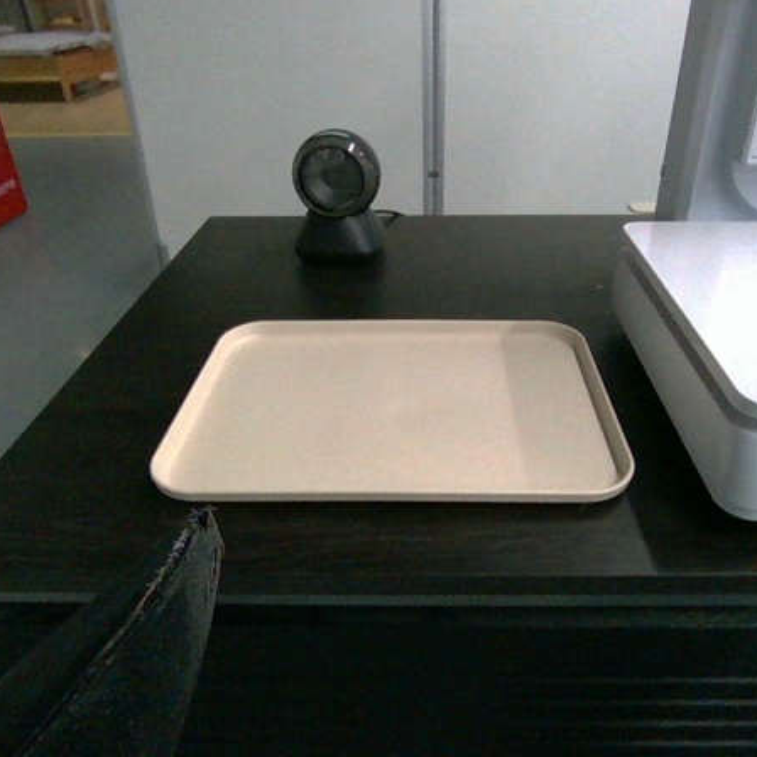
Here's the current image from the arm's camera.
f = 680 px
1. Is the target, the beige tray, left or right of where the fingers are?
left
